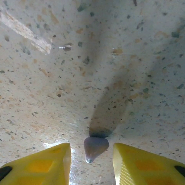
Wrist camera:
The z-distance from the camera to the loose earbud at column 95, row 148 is 0.09 meters.
